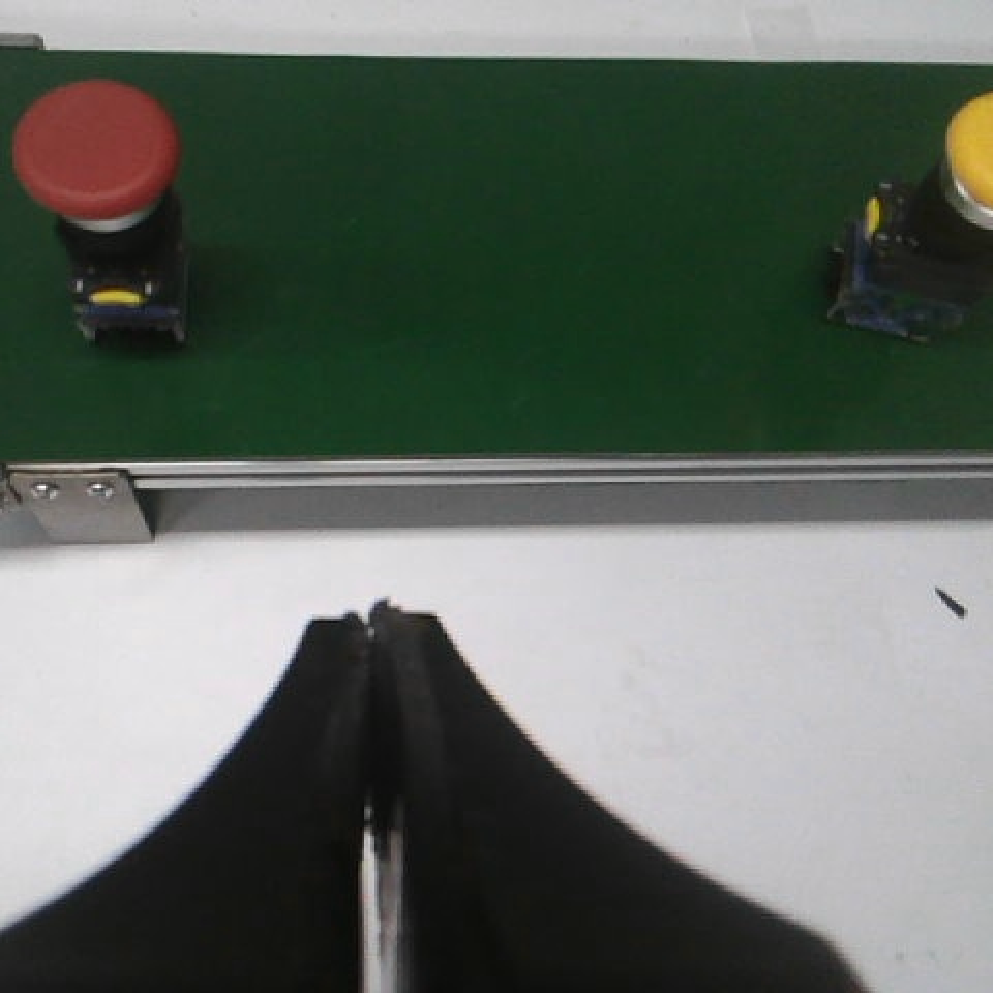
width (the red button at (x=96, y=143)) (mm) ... 39
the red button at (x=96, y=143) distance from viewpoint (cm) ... 24.3
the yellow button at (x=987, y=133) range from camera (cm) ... 25.8
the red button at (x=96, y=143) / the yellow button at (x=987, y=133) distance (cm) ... 22.2
